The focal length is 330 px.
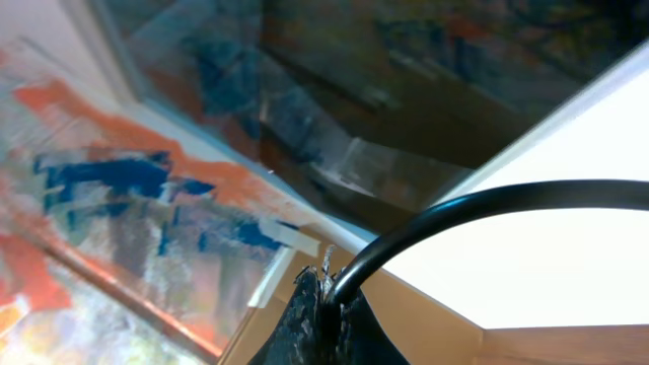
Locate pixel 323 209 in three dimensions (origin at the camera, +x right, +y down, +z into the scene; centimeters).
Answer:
(0.8, 9.1, 104.0)

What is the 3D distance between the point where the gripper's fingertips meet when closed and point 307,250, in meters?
0.898

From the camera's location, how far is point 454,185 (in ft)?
2.027

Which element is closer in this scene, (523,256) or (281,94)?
(523,256)

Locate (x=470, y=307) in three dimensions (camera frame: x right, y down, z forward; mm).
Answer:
(404, 346, 889)

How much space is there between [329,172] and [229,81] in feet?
1.688

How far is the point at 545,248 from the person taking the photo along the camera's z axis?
537mm

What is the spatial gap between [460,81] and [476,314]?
0.965 m

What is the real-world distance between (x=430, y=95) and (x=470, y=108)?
6.85 inches

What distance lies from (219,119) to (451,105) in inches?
36.00

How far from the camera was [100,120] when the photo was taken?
3.486ft

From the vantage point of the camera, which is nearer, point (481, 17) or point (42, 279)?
point (42, 279)

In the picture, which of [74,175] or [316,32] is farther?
[316,32]

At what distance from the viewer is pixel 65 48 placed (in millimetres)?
978

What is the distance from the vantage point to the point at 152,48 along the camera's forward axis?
1.232 m

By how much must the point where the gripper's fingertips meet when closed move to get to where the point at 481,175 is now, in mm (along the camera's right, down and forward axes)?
(259, -43, 436)

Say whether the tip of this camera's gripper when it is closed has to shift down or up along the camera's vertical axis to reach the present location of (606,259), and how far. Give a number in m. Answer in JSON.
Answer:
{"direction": "down", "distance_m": 0.081}

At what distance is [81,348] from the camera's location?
0.786 metres

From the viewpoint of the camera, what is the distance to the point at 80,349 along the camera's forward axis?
0.785m

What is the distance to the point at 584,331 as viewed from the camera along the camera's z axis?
0.647m

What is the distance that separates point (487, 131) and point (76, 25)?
1.401 metres

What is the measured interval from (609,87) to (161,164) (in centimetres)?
105.9

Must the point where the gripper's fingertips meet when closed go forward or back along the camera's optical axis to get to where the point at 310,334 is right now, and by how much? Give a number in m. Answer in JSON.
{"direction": "back", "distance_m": 0.033}

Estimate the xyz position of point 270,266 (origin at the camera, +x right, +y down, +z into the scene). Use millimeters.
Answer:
(-147, 246, 945)

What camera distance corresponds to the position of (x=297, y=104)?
1218 mm

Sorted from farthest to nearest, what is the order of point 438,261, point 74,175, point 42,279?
1. point 74,175
2. point 42,279
3. point 438,261

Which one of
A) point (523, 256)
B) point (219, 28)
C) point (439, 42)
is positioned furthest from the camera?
point (439, 42)
